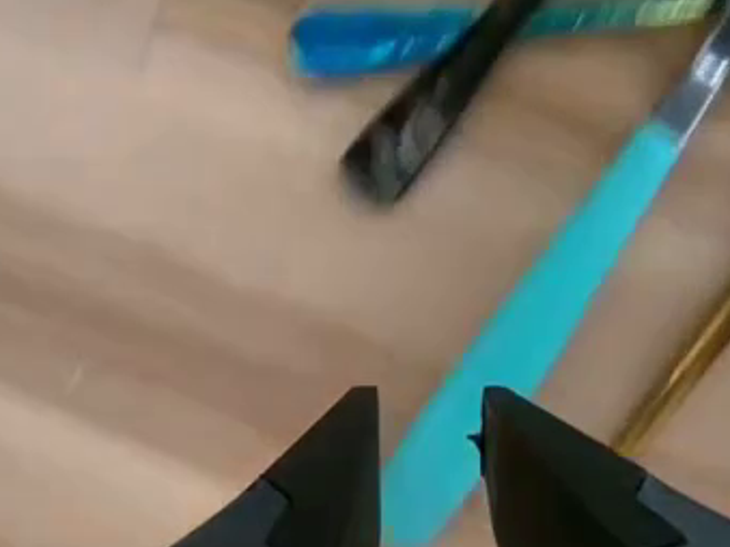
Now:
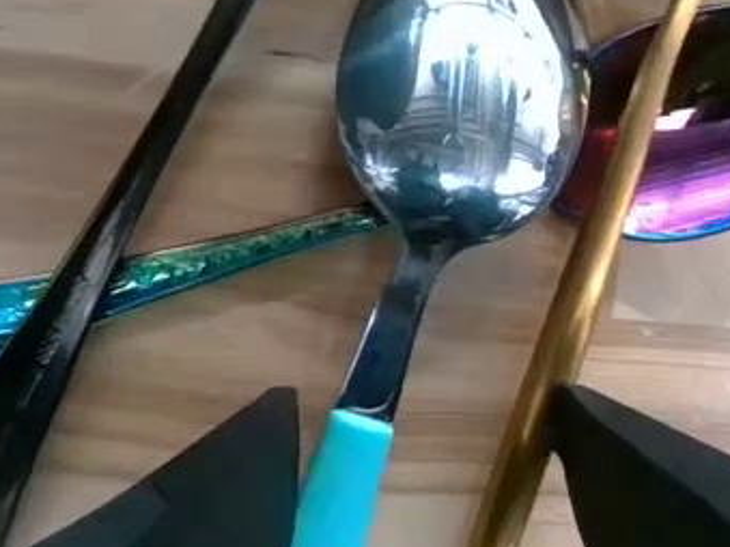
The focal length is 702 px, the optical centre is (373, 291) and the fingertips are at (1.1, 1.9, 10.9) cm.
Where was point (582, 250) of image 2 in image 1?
out of view
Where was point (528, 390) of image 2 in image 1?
out of view
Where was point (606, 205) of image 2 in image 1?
out of view
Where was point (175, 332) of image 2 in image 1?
[560, 62]
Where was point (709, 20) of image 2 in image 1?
out of view
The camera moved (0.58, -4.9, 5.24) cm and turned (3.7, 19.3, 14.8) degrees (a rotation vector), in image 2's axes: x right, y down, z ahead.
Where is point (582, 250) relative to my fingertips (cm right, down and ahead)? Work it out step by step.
In image 1: out of view, so can't triangulate
Depth: about 10.0 cm
Right of the camera = (x - centre x) * depth / focal length = (582 - 373) * 10.0 / 702 = 3.0 cm
Down from the camera = (y - centre y) * depth / focal length = (250 - 291) * 10.0 / 702 = -0.6 cm
From the fingertips = (right, down, depth) - fingertips = (3.0, -0.6, 10.0) - (1.1, 1.9, 10.9) = (1.9, -2.5, -0.9) cm
Is that point where the fingertips would close? no
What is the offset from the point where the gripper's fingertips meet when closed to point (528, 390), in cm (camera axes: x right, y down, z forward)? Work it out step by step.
In image 1: out of view, so can't triangulate
Depth: about 10.4 cm
Right of the camera = (x - centre x) * depth / focal length = (528 - 373) * 10.4 / 702 = 2.3 cm
Down from the camera = (y - centre y) * depth / focal length = (390 - 291) * 10.4 / 702 = 1.5 cm
From the fingertips = (right, down, depth) - fingertips = (2.3, 1.5, 10.4) - (1.1, 1.9, 10.9) = (1.2, -0.4, -0.5) cm
Is that point where the fingertips would close? yes
